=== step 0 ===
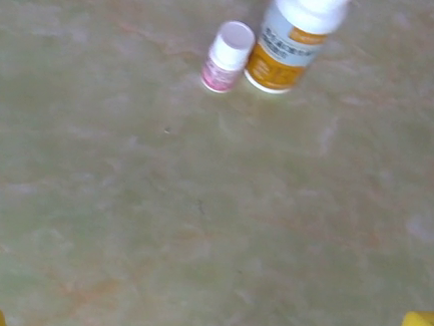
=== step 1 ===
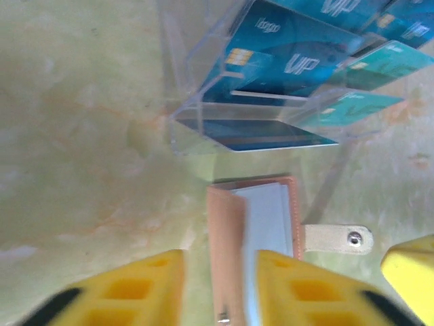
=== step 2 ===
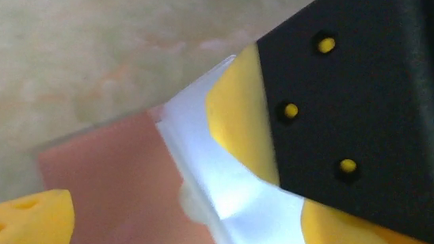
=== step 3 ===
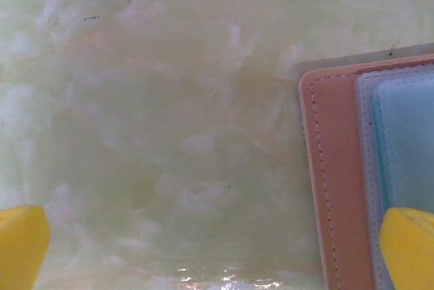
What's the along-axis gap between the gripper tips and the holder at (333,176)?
About 1.1 cm, forward only.
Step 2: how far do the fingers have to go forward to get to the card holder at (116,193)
It's 3.8 cm.
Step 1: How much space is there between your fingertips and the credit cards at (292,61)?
10.1 cm from the fingertips.
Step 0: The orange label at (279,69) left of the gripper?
No
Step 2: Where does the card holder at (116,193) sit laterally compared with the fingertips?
3.5 cm to the left to line up with the card holder at (116,193).
